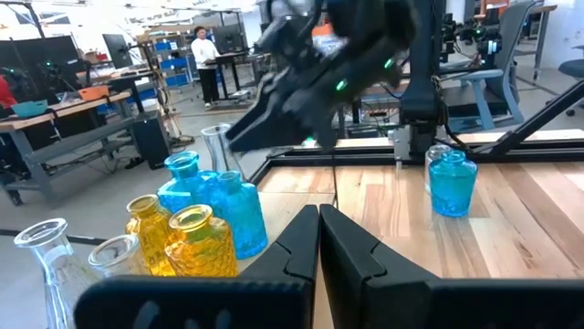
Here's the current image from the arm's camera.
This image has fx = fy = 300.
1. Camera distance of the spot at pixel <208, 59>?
15.8 ft
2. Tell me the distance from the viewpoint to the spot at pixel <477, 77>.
5.8 ft
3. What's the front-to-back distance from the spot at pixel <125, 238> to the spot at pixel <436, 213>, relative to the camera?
0.8 ft
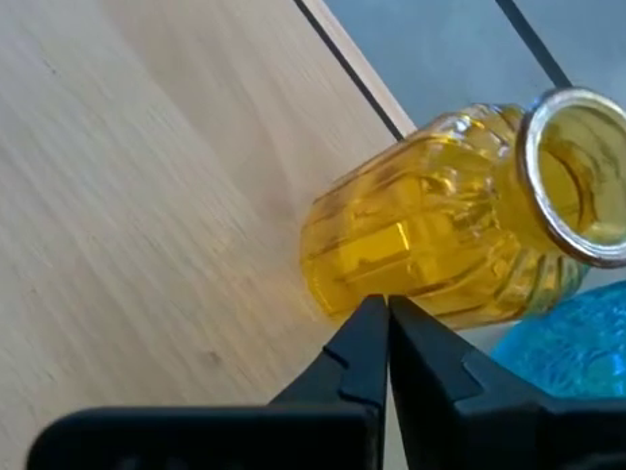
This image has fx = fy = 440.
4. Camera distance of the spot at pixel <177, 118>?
0.6 ft
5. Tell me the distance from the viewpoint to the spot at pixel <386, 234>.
0.4 ft
